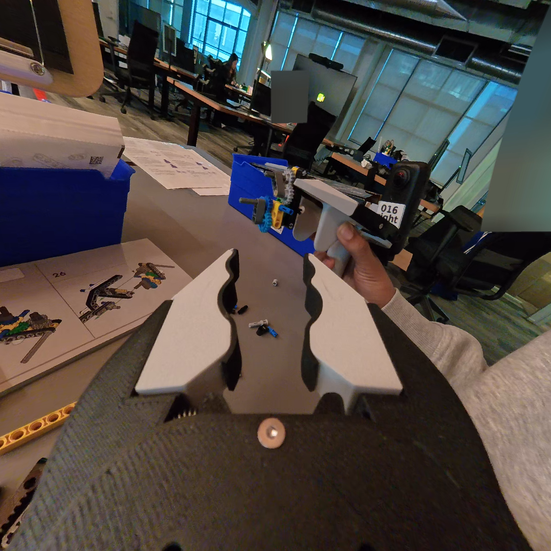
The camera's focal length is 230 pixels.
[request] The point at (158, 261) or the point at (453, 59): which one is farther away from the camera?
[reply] The point at (453, 59)
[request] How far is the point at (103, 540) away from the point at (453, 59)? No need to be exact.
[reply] 271 inches
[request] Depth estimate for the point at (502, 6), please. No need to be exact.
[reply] 124 inches
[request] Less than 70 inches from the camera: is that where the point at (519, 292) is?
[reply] No
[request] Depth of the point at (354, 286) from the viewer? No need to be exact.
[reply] 11 inches
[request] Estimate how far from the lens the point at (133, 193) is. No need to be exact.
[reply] 16 inches
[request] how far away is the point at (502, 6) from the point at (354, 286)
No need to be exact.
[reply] 218 inches
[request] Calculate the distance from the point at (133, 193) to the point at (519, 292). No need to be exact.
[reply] 189 inches
